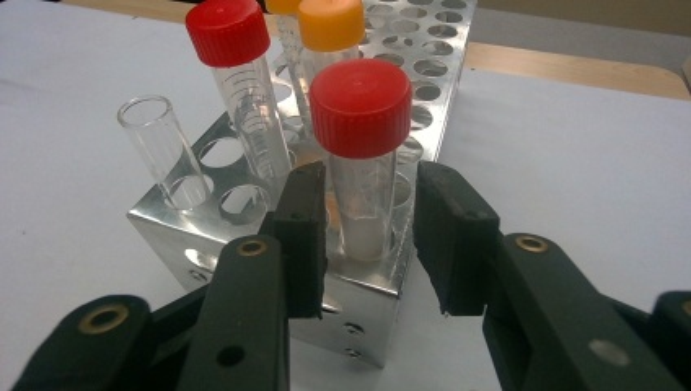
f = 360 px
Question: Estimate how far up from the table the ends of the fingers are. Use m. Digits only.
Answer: 0.084

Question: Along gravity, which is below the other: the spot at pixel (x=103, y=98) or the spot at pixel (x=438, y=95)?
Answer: spot at pixel (x=103, y=98)

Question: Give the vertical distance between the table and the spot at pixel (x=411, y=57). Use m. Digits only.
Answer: 0.075

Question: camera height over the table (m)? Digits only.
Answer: 0.172

